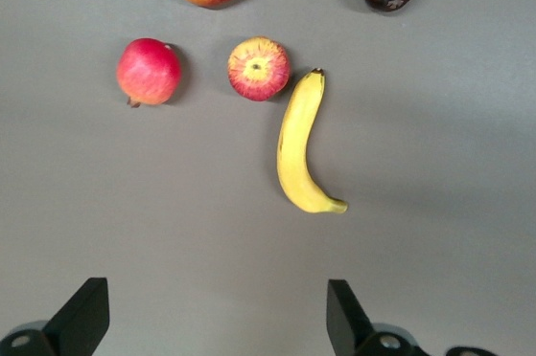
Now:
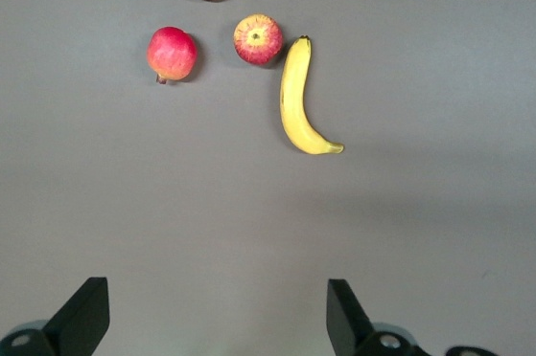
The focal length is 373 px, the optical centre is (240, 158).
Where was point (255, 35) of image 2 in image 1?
[255, 66]
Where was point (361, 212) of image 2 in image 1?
[358, 281]
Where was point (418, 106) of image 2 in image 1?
[446, 171]
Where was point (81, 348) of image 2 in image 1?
on the gripper
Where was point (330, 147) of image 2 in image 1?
[331, 206]
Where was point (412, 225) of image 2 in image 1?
[415, 302]
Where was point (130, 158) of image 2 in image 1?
[93, 184]
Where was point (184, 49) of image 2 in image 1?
[163, 71]
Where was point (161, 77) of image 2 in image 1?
[133, 101]
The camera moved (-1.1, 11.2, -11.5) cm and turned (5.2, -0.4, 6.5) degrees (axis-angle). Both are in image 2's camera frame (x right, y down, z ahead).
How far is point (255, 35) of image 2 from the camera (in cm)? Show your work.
Same point in image 1: (255, 66)
Lens distortion: small
With the camera's turn undone = (255, 66) rotated by (-5.2, 0.4, -6.5) degrees = (249, 100)
Parallax in y = 100 - 35 = 65 px
Pixels from centre = 100 - 158 = -58 px
Depth = (focal length × move down - pixels from centre × move ahead) / parallax = (373 × 11.2 - (-58) × (-11.5)) / 65 = (4177.6 - 667) / 65 = 3510.6 / 65 = 54.0 cm
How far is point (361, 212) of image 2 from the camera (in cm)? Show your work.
Same point in image 1: (358, 281)
Lens distortion: small
With the camera's turn undone = (358, 281) rotated by (-5.2, 0.4, -6.5) degrees = (380, 305)
Parallax in y = 305 - 212 = 93 px
Pixels from centre = 305 - 158 = 147 px
Depth = (focal length × move down - pixels from centre × move ahead) / parallax = (373 × 11.2 - 147 × (-11.5)) / 93 = (4177.6 - (-1690.5)) / 93 = 5868.1 / 93 = 63.1 cm
